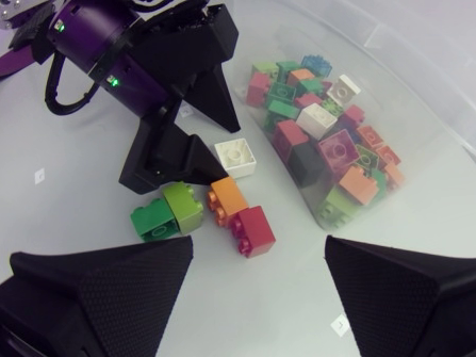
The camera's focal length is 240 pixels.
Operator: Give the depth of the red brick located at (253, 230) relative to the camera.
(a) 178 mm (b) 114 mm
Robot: a
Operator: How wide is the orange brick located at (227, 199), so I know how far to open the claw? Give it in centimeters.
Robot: 2.8 cm
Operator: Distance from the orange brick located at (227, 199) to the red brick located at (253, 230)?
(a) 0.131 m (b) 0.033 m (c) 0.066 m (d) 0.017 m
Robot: b
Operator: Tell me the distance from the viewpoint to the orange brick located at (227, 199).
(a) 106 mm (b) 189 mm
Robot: b
